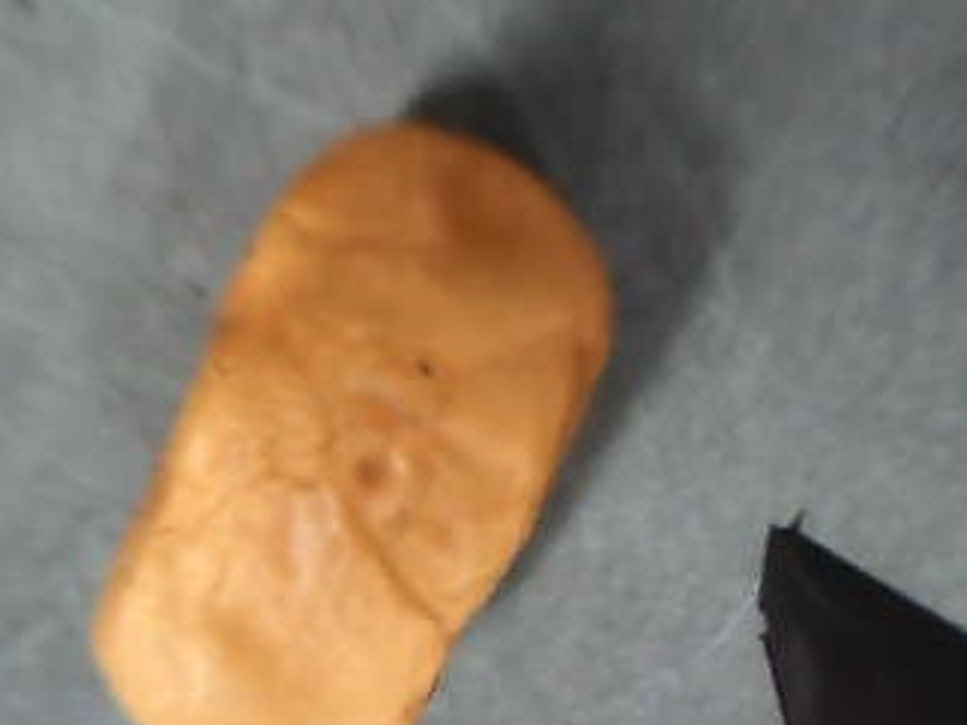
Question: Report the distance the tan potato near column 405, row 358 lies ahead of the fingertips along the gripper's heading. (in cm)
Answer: Roughly 4.5 cm.

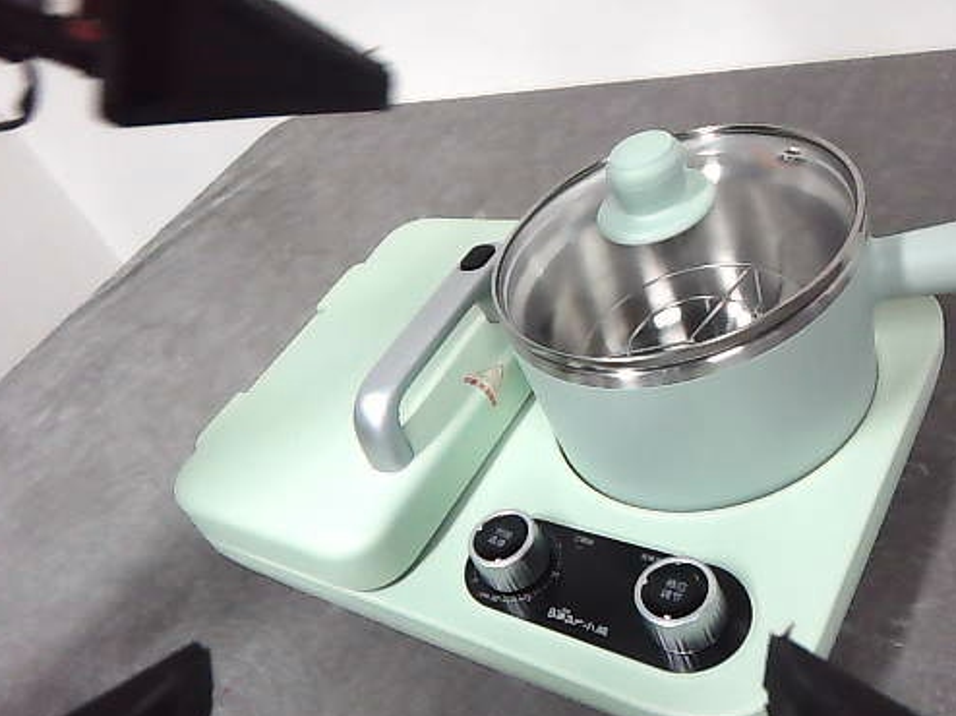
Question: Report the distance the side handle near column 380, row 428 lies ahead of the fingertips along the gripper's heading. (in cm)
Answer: Roughly 28.7 cm.

